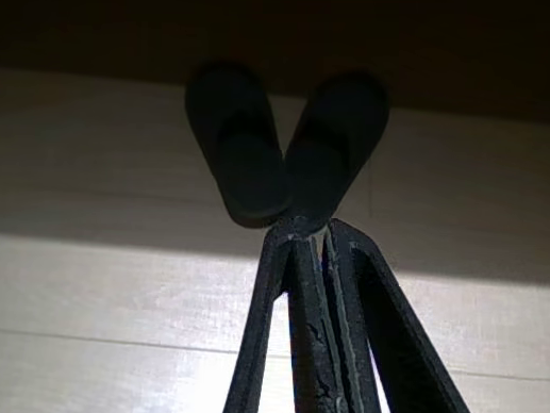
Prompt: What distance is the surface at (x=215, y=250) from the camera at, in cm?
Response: 81.0

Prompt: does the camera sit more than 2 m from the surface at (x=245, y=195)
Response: No

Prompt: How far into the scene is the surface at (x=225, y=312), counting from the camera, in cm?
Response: 76.6

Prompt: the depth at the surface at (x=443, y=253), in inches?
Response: 32.9

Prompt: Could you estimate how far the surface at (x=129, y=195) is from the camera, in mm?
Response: 845

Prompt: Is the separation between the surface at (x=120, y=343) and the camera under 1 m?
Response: Yes

